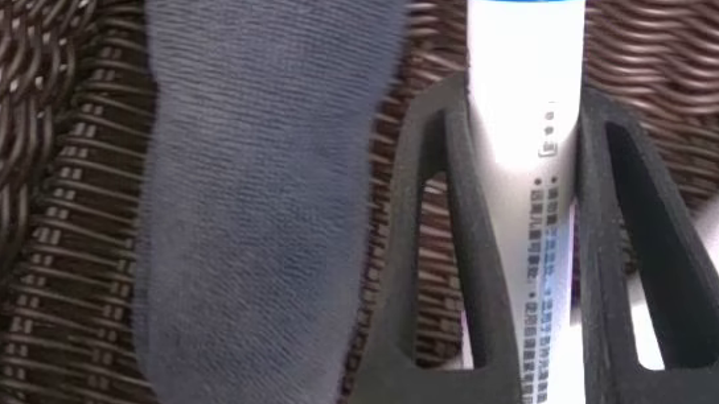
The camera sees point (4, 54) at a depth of 21 centimeters.
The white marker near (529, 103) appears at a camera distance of 11 centimeters.
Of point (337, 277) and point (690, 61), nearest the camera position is point (337, 277).
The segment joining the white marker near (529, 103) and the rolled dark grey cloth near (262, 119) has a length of 7 centimeters.
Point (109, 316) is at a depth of 22 centimeters.
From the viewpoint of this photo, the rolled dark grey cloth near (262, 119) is 17 centimeters away.
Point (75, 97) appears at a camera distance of 23 centimeters.
